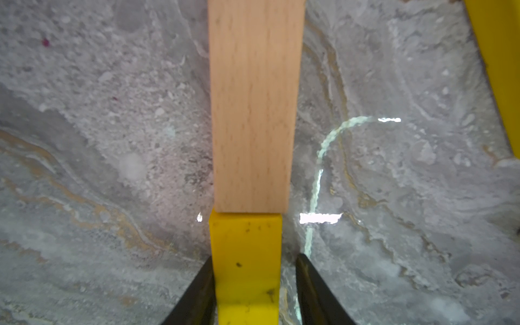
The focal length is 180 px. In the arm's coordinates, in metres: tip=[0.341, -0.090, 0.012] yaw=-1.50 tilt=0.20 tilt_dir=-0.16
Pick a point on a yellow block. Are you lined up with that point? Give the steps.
Yellow block: at (246, 235)
Spot straight below the gripper: (258, 262)
Offset right in the image ≈ -0.005 m
Offset up in the image ≈ 0.025 m
Image right, in the arm's axes = (cos(yaw), sin(yaw)) = (cos(-1.50), sin(-1.50)) = (0.071, -0.997)
Image up, in the arm's axes = (-sin(yaw), cos(yaw)) = (0.997, 0.071)
Move = offset right × image right + offset up × image up = -0.005 × (0.071, -0.997) + 0.025 × (0.997, 0.071) = (0.025, 0.007) m
Target = tip + move = (0.341, -0.090) + (0.025, 0.007) = (0.366, -0.083) m
Distance to move = √(0.025² + 0.007²) = 0.026 m
Lined up (within 0.02 m)? 0.026 ≥ 0.02, so no
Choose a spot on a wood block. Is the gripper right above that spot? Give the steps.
Wood block: at (255, 29)
Spot straight below the gripper: (258, 262)
Offset right in the image ≈ -0.001 m
Offset up in the image ≈ 0.094 m
Image right, in the arm's axes = (cos(yaw), sin(yaw)) = (cos(-1.50), sin(-1.50)) = (0.071, -0.997)
Image up, in the arm's axes = (-sin(yaw), cos(yaw)) = (0.997, 0.071)
Move = offset right × image right + offset up × image up = -0.001 × (0.071, -0.997) + 0.094 × (0.997, 0.071) = (0.094, 0.008) m
Target = tip + move = (0.341, -0.090) + (0.094, 0.008) = (0.435, -0.082) m
Distance to move = √(0.094² + 0.008²) = 0.094 m
Lined up (within 0.02 m)? 0.094 ≥ 0.02, so no
